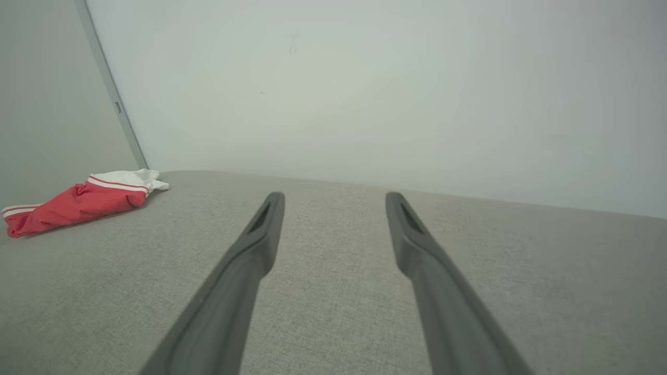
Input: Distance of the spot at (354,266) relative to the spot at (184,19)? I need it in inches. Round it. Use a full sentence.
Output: The estimated distance from the spot at (354,266) to the spot at (184,19) is 30 in.
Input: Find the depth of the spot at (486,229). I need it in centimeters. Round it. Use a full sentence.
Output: The spot at (486,229) appears at a camera distance of 32 cm.
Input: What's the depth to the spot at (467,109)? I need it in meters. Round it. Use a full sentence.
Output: Looking through the camera, the spot at (467,109) is about 0.51 m away.
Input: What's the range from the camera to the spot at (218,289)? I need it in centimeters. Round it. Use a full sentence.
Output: The camera sees the spot at (218,289) at a depth of 7 cm.
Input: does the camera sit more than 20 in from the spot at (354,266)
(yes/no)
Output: no
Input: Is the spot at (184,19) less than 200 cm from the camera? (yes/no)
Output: yes
